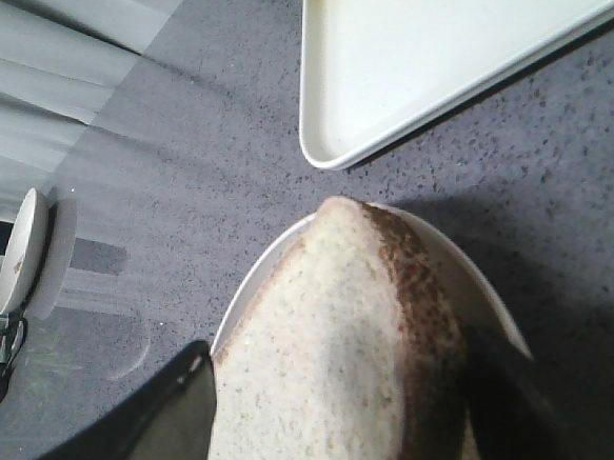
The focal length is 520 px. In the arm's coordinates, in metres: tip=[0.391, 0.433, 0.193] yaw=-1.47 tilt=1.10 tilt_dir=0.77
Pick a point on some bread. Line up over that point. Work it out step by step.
Bread: at (340, 403)
Where the gripper would land: (386, 377)
Offset right in the picture ≈ -0.021 m
Offset up in the picture ≈ -0.004 m
Picture right, in the arm's axes = (cos(yaw), sin(yaw)) = (cos(-1.47), sin(-1.47)) = (0.101, -0.995)
Picture up, in the arm's axes = (-sin(yaw), cos(yaw)) = (0.995, 0.101)
Move = offset right × picture right + offset up × picture up = -0.021 × (0.101, -0.995) + (-0.004) × (0.995, 0.101) = (-0.006, 0.020) m
Target = tip + move = (0.391, 0.433) + (-0.006, 0.020) = (0.385, 0.453) m
Length of the move = √((-0.006)² + 0.020²) = 0.021 m
Lined up before the move (within 0.02 m)? 0.021 ≥ 0.02, so no
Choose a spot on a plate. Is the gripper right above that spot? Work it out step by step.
Plate: at (394, 58)
Where the gripper would land: (386, 377)
Offset right in the picture ≈ -0.042 m
Offset up in the picture ≈ 0.158 m
Picture right, in the arm's axes = (cos(yaw), sin(yaw)) = (cos(-1.47), sin(-1.47)) = (0.101, -0.995)
Picture up, in the arm's axes = (-sin(yaw), cos(yaw)) = (0.995, 0.101)
Move = offset right × picture right + offset up × picture up = -0.042 × (0.101, -0.995) + 0.158 × (0.995, 0.101) = (0.153, 0.058) m
Target = tip + move = (0.391, 0.433) + (0.153, 0.058) = (0.544, 0.491) m
Length of the move = √(0.153² + 0.058²) = 0.164 m
Lined up (within 0.02 m)? 0.164 ≥ 0.02, so no
